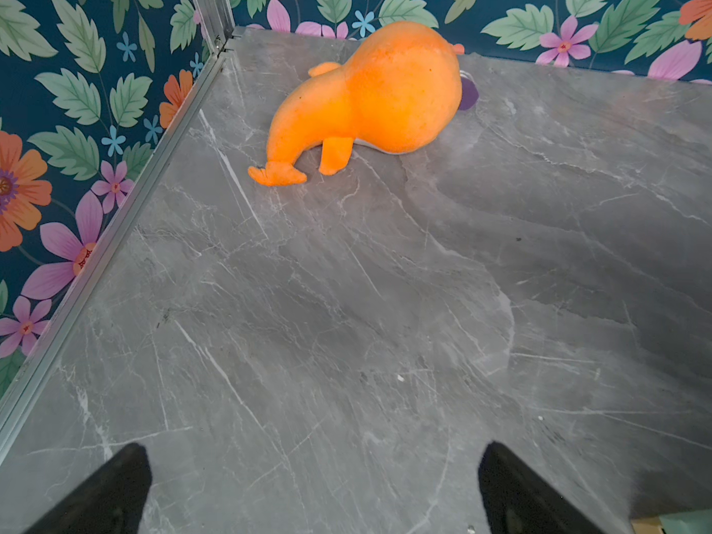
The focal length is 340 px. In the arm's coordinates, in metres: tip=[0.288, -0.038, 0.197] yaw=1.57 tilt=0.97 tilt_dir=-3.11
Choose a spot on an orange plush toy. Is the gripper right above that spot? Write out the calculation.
Orange plush toy: at (384, 100)
Spot straight below the gripper: (331, 463)
Error right in the picture ≈ 0.057 m
Error up in the picture ≈ 0.275 m
Picture right, in the arm's axes = (cos(yaw), sin(yaw)) = (cos(1.57), sin(1.57)) = (0.001, 1.000)
Picture up, in the arm's axes = (-sin(yaw), cos(yaw)) = (-1.000, 0.001)
Move = error right × picture right + error up × picture up = 0.057 × (0.001, 1.000) + 0.275 × (-1.000, 0.001) = (-0.275, 0.057) m
Target = tip + move = (0.288, -0.038) + (-0.275, 0.057) = (0.013, 0.019) m
Length of the move = √((-0.275)² + 0.057²) = 0.281 m
Lined up (within 0.02 m)? 0.281 ≥ 0.02, so no
